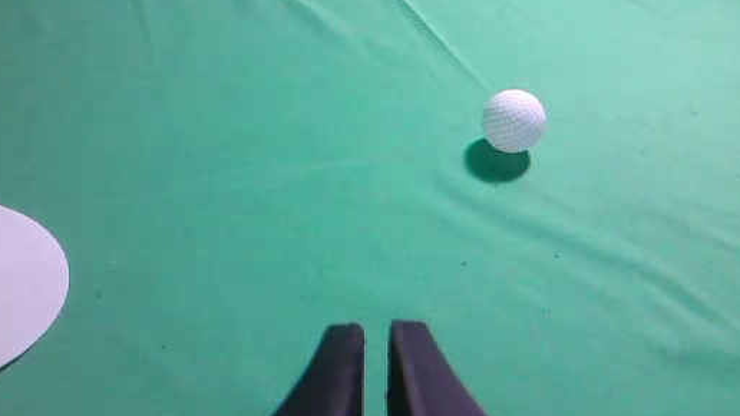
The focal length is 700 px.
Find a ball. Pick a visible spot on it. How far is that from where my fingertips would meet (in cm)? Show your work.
Where the fingertips would meet: at (382, 377), depth: about 12.0 cm
Ball: at (514, 115), depth: about 42.9 cm
Forward = object depth - fingertip depth = 42.9 - 12.0 = 30.9 cm
Right of the fingertips: about 8.6 cm
Down from the fingertips: about -7.8 cm
Distance = sqrt(forward^2 + right^2 + down^2) = sqrt(30.9^2 + 8.6^2 + (-7.8)^2) = 33.0 cm
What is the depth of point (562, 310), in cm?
35.5
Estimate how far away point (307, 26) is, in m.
0.569
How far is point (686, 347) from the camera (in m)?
0.344
